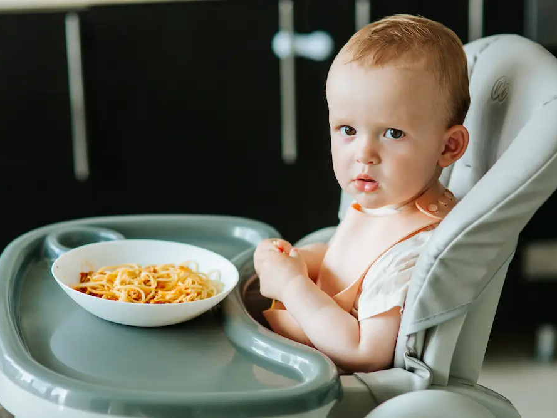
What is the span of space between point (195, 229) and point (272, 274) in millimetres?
361

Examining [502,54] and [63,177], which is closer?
[502,54]

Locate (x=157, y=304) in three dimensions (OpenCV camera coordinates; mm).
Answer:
(-138, 110, 812)

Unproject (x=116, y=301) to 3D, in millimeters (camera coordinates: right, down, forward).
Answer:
(-186, 106, 812)

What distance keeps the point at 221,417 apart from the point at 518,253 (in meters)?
1.65

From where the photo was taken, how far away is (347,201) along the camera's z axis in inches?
47.7

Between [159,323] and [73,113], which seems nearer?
[159,323]

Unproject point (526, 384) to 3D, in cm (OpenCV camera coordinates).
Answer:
(72, 51, 204)

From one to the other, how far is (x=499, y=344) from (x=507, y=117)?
1580 millimetres

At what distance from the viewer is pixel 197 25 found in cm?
192

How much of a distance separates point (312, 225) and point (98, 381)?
141 cm

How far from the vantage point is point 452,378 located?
83 centimetres

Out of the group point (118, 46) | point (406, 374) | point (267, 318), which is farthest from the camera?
point (118, 46)

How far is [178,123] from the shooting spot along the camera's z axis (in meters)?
1.97

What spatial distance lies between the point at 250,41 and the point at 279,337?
1299 millimetres

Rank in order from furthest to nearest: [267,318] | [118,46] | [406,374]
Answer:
[118,46] → [267,318] → [406,374]

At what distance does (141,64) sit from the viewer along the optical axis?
193 centimetres

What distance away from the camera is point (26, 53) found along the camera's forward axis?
187cm

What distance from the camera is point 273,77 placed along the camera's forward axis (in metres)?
1.97

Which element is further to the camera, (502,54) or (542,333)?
(542,333)

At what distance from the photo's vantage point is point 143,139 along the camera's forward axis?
1.98 metres

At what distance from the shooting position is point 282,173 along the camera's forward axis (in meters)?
2.04

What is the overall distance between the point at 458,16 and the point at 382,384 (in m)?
1.47
